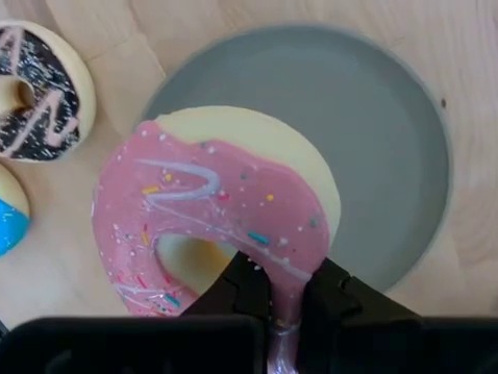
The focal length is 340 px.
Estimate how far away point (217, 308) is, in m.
0.061
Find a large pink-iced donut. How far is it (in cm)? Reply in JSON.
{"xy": [217, 177], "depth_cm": 8.1}
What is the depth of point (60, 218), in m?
0.248
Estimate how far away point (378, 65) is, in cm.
19.5
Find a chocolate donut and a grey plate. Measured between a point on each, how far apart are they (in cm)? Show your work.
Chocolate donut: at (21, 86), depth ~ 19.8 cm
Grey plate: at (309, 74), depth ~ 20.0 cm
Difference in the image plane ~ 17.1 cm
Depth difference = 20.0 - 19.8 = 0.2 cm
Straight-line distance = sqrt(difference in the image plane**2 + depth difference**2) = sqrt(17.1**2 + 0.2**2) = 17.1 cm
